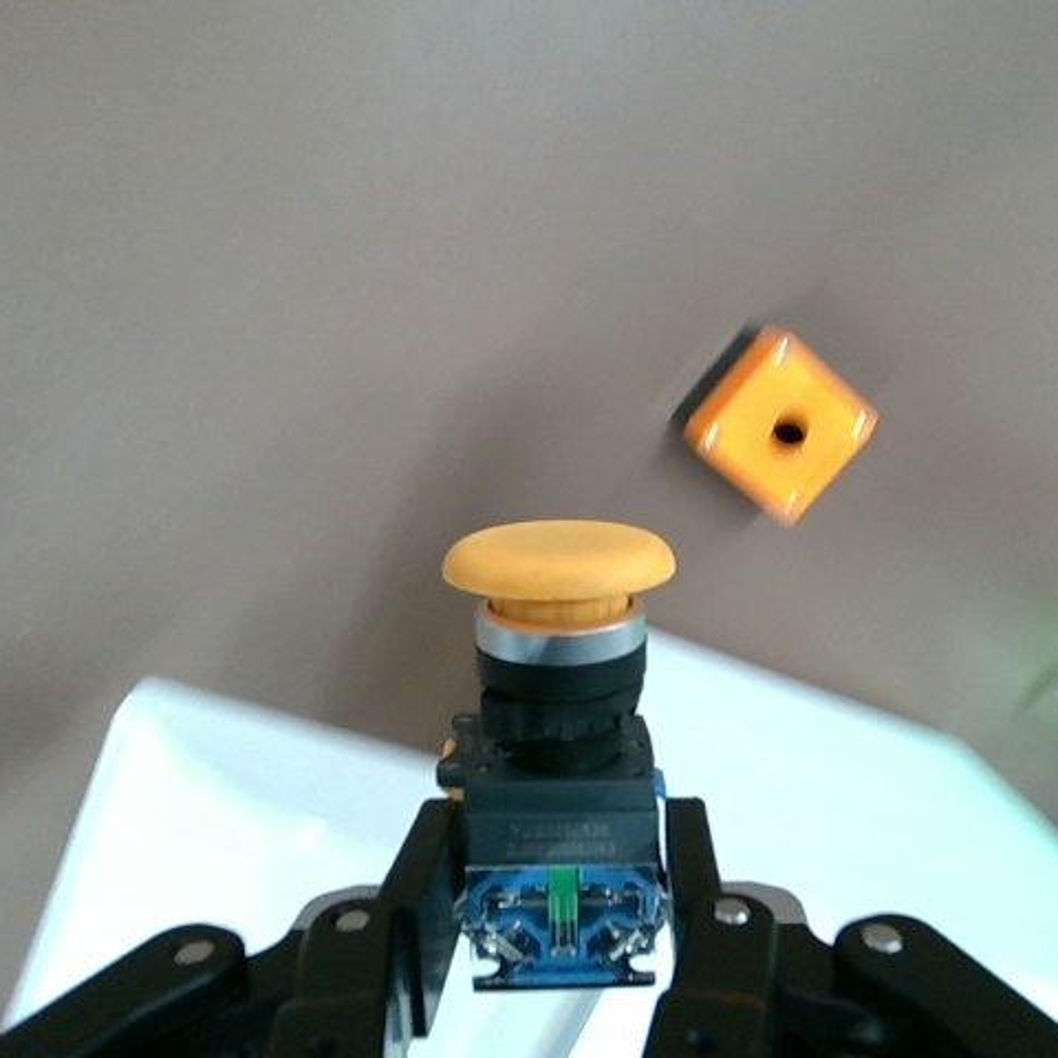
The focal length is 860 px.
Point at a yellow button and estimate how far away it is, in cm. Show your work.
Position in the image: (781, 424)
Edges: (721, 374), (839, 471)
Span in pixels = sqrt((839 - 721)**2 + (471 - 374)**2) = 153 px
True span ~ 8.7 cm
Depth = focal length * true span / span in pixels = 860 * 8.7 / 153 = 48.9 cm
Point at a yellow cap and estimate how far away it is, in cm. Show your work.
Position in the image: (547, 574)
Edges: (444, 575), (671, 575)
Span in pixels = 671 - 444 = 227 px
True span ~ 3.9 cm
Depth = focal length * true span / span in pixels = 860 * 3.9 / 227 = 14.8 cm
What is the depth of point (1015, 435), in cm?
57.1
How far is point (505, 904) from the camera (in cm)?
14.5
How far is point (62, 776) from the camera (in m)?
0.533
